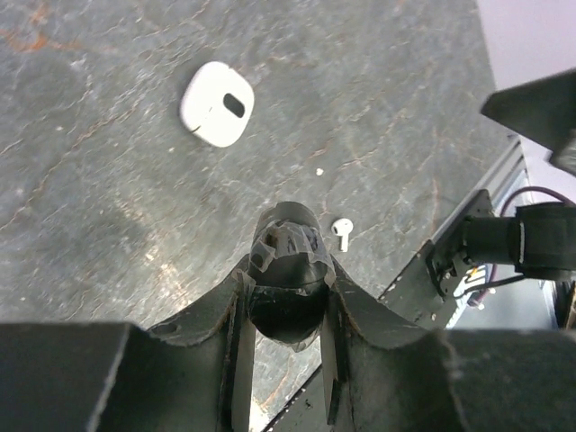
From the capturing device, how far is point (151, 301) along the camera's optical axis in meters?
0.221

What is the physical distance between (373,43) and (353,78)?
0.060 metres

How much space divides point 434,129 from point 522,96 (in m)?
0.274

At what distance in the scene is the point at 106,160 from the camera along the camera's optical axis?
0.207 m

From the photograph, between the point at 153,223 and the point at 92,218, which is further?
the point at 153,223

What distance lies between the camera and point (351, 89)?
1.155 ft

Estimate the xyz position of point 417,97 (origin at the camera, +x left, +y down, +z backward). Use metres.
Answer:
(-0.152, -0.147, -0.431)

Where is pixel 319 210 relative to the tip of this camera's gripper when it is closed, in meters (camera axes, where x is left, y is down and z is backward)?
(-0.026, -0.025, -0.169)

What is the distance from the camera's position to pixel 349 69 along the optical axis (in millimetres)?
351

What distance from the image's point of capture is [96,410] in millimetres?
29

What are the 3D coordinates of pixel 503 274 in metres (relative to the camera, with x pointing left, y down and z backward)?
(-0.346, 0.095, -0.576)

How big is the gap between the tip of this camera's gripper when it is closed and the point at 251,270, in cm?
4.9

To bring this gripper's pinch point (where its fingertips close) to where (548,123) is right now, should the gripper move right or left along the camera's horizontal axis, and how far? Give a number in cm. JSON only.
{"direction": "right", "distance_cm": 14.6}

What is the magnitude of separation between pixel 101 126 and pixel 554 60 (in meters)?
0.674

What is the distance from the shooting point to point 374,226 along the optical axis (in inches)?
14.55

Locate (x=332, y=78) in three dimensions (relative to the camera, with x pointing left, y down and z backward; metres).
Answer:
(-0.037, -0.132, -0.335)

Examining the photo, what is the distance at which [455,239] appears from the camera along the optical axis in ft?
1.509

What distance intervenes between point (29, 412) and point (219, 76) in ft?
0.758

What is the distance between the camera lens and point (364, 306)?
0.092m

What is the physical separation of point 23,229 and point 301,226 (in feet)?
0.517

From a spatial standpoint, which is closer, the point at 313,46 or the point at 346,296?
the point at 346,296

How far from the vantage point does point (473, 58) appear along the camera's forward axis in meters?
0.545

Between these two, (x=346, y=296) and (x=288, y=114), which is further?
(x=288, y=114)

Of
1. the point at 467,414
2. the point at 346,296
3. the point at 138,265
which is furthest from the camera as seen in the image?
the point at 138,265

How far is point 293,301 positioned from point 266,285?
1.4cm

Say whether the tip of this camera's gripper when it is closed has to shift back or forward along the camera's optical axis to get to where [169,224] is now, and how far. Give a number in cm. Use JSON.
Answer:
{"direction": "forward", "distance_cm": 8.0}

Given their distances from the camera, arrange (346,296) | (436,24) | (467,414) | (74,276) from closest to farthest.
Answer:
(467,414)
(346,296)
(74,276)
(436,24)
